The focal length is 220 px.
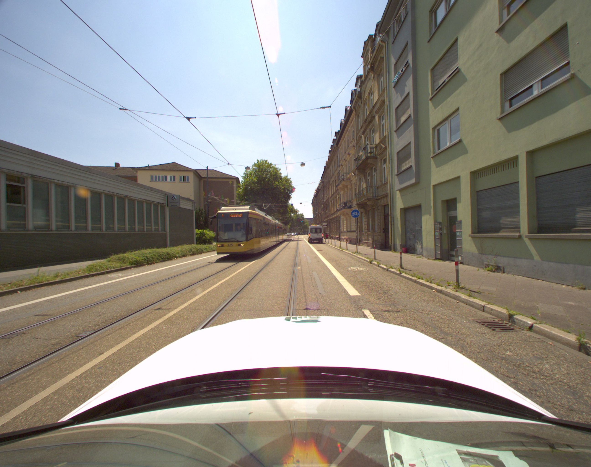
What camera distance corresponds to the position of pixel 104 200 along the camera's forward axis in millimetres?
15684

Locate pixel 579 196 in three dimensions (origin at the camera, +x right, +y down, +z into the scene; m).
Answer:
(6.66, -0.84, 5.25)

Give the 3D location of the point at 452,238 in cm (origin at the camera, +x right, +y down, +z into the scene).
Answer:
(696, 29, 1004)

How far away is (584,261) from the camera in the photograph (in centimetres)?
504

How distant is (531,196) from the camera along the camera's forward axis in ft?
20.6

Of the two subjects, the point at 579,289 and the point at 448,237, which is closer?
the point at 579,289

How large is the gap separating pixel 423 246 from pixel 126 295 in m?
12.5

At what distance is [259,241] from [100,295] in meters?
9.59

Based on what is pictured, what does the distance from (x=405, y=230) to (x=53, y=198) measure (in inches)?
810

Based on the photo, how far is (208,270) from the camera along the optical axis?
9.63 metres

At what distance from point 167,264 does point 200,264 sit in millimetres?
2323

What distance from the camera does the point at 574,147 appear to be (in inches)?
208

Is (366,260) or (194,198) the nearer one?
(366,260)

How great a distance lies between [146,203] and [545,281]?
24945 millimetres

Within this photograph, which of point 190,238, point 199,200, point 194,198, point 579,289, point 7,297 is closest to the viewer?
point 579,289

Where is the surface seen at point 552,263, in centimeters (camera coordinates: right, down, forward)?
(647, 80, 566)

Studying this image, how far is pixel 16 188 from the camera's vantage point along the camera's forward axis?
12.3 m

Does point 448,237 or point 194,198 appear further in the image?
point 194,198

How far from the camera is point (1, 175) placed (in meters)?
10.2

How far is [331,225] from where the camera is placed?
4431cm

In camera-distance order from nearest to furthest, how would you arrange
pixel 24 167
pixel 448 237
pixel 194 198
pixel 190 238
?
pixel 448 237 < pixel 24 167 < pixel 190 238 < pixel 194 198

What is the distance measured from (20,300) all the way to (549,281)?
1366 centimetres

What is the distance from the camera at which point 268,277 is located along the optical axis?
7.79 meters
